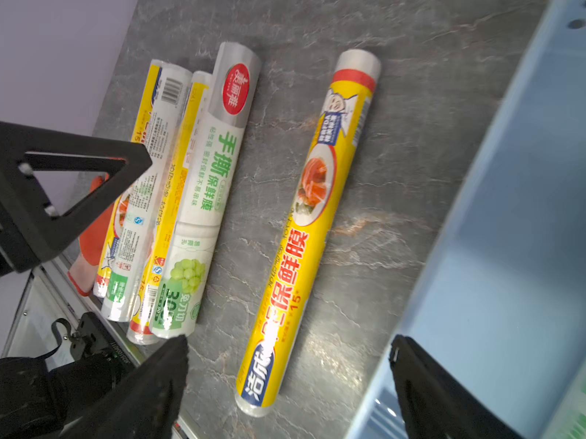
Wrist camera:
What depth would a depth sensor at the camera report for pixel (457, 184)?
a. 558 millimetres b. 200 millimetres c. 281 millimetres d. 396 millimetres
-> b
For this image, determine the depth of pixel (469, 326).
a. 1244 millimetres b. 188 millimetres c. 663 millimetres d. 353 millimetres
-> b
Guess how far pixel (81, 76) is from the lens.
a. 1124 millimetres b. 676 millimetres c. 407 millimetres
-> c
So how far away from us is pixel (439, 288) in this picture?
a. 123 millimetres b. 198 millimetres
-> b
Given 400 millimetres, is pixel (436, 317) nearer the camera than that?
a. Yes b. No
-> a
